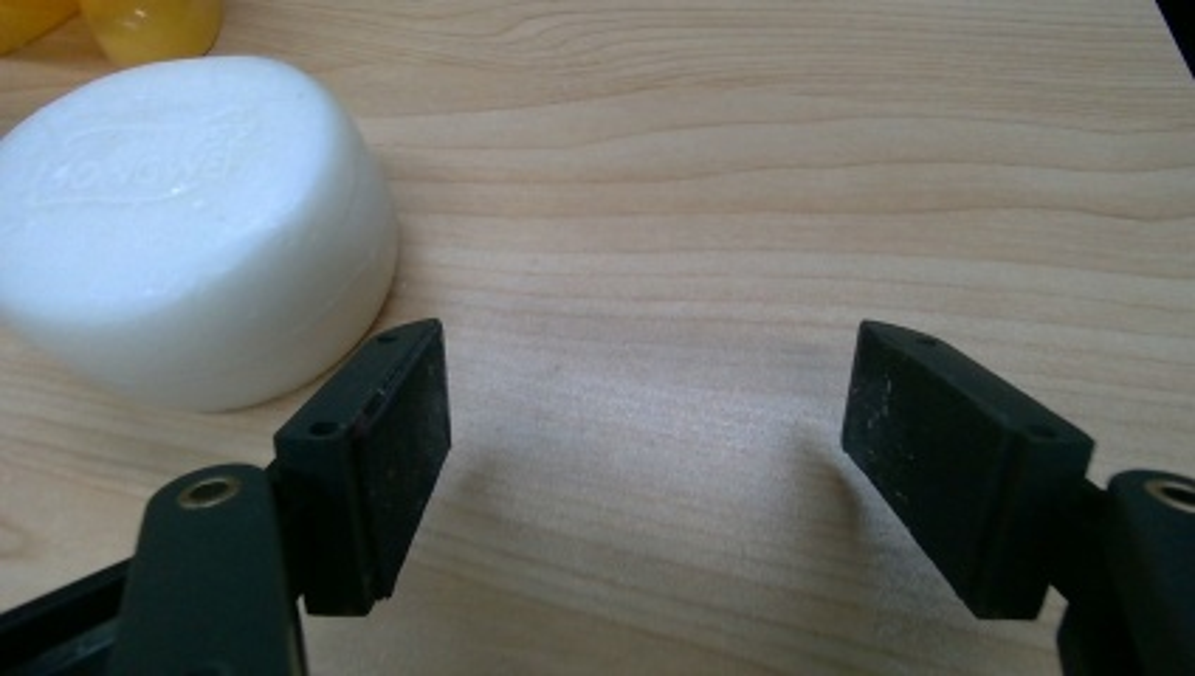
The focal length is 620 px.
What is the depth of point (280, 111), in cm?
10.6
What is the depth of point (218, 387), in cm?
10.5
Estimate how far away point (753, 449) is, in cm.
11.1
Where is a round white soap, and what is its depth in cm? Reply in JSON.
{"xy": [201, 238], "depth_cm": 9.3}
